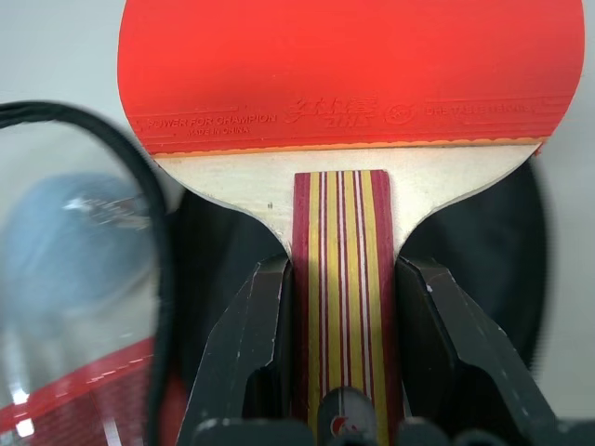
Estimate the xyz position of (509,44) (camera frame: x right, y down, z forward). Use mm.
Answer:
(58, -48, 97)

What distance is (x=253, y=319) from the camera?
0.215ft

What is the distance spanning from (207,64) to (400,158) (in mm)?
60

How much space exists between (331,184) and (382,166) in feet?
0.050

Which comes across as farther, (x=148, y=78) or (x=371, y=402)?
(x=148, y=78)

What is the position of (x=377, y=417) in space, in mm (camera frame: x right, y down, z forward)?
(17, 39, 72)

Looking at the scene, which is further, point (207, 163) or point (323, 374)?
point (207, 163)

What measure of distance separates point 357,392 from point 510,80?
0.292 feet

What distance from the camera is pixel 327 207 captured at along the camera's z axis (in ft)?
0.299

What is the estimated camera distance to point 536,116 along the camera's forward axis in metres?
0.098

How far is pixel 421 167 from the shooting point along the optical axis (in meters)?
0.098

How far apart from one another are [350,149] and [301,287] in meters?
0.041

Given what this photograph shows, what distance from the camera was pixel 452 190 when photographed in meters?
0.096

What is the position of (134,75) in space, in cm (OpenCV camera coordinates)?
(-4.6, -4.2, 10.4)

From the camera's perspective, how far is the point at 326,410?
0.073 m

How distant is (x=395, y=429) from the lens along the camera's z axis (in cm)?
7.2

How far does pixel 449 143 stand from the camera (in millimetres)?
99

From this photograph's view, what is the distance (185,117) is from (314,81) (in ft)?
0.125

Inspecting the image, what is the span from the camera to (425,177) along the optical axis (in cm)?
9.7

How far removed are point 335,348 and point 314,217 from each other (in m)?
0.031
